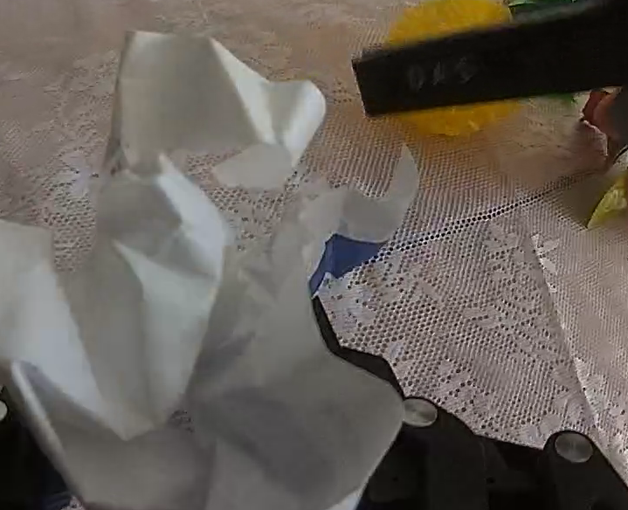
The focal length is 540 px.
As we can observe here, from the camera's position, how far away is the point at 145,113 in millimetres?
97

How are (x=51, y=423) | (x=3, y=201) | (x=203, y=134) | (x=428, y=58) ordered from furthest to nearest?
(x=3, y=201)
(x=428, y=58)
(x=203, y=134)
(x=51, y=423)

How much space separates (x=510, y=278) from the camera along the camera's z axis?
0.779 feet

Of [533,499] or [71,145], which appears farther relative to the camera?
[71,145]

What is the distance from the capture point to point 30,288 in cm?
7.1

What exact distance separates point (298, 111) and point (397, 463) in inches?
2.62

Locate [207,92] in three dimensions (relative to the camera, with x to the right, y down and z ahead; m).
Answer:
(-0.020, -0.032, 0.100)

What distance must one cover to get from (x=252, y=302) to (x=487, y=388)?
15.8cm

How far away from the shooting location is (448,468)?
74 millimetres

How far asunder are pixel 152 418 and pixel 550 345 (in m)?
0.202

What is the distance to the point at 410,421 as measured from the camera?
0.085 metres

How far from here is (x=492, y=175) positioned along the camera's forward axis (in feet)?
0.856

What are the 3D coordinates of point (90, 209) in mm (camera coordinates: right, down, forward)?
(-90, -18, 204)

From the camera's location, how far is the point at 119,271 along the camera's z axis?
0.079 m

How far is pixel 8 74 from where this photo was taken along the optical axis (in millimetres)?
227

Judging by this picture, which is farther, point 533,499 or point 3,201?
point 3,201

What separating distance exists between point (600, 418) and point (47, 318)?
0.238m
